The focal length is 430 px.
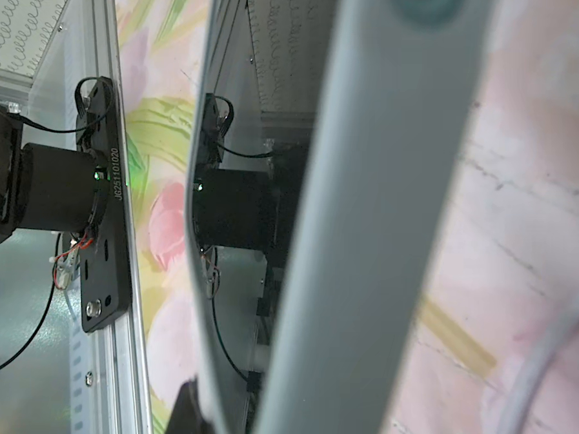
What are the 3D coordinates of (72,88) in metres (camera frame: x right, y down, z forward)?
(-0.242, -0.133, 0.437)

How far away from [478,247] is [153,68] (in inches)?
9.91

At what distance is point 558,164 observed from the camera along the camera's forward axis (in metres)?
0.128

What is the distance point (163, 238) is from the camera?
0.271 metres

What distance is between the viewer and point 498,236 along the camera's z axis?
138 mm

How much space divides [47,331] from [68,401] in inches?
3.40

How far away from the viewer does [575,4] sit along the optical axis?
0.126m

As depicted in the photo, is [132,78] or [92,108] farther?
[92,108]

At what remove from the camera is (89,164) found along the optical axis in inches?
12.60

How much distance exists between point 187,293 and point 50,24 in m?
0.488

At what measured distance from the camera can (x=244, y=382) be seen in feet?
0.265

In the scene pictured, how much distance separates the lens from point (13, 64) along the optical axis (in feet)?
1.871

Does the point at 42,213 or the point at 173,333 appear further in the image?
the point at 42,213

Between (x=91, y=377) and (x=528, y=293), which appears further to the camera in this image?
(x=91, y=377)

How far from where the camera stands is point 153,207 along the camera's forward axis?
286mm

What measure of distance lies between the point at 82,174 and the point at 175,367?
157 mm

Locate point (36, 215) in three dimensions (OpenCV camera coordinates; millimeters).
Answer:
(-188, 0, 296)

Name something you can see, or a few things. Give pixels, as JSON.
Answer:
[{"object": "thin white charging cable", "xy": [530, 367]}]
